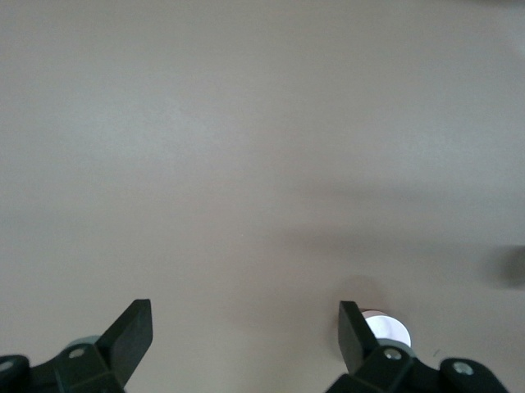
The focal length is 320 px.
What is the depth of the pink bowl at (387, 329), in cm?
57.3
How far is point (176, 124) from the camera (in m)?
0.573
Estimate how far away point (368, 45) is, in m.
0.558
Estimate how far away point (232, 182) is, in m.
0.587
